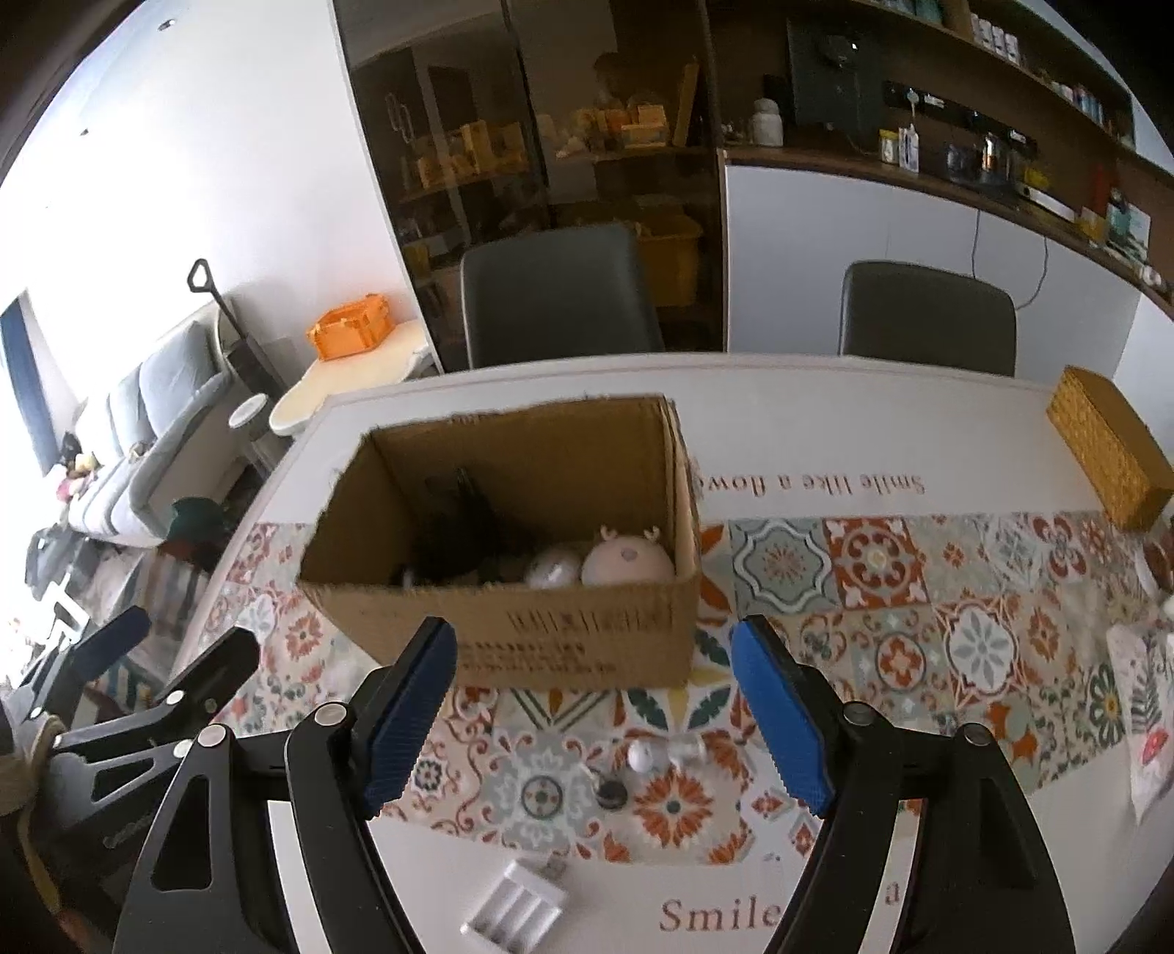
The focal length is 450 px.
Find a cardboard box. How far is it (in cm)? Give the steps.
Pixel: (569, 468)
Edges: (492, 413), (504, 687)
Size in pixels = sqrt((504 - 492)^2 + (687 - 413)^2) = 274 px
Physical size ≈ 19.4 cm
Distance = focal length * physical size / size in pixels = 450 * 19.4 / 274 = 31.9 cm
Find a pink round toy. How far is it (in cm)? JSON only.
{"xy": [621, 558], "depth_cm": 33.5}
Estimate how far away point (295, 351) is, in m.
1.642
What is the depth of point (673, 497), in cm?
30.5
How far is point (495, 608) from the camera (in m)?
0.216
